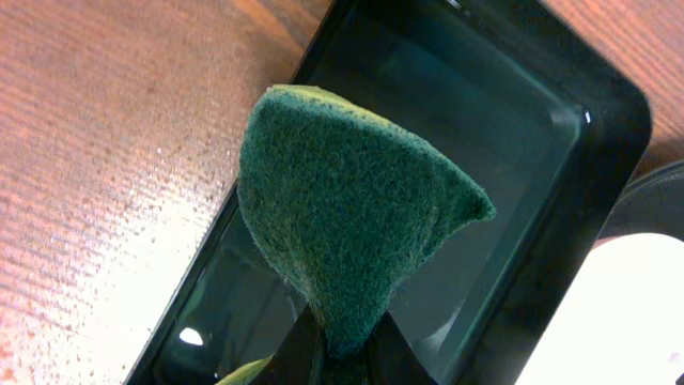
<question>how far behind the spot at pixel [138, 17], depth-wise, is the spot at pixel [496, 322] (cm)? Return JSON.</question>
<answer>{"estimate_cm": 5.8}</answer>
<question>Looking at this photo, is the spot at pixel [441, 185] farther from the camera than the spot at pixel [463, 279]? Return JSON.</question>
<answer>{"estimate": false}</answer>
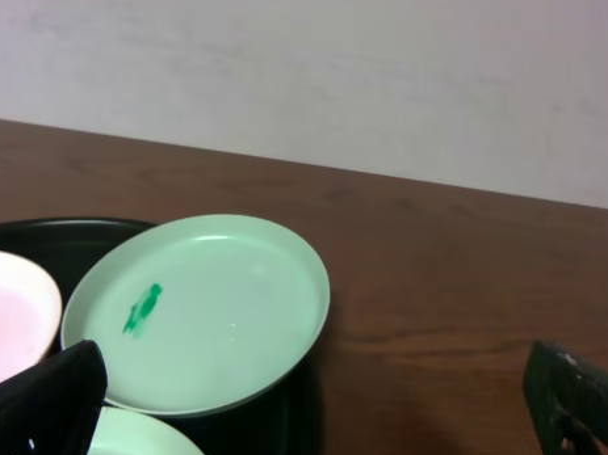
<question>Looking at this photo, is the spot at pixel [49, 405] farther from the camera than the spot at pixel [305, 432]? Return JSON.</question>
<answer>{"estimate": false}</answer>
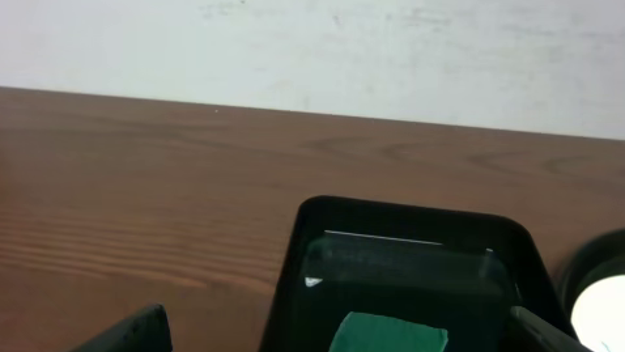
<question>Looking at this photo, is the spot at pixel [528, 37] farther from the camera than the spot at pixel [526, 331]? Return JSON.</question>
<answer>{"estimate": true}</answer>
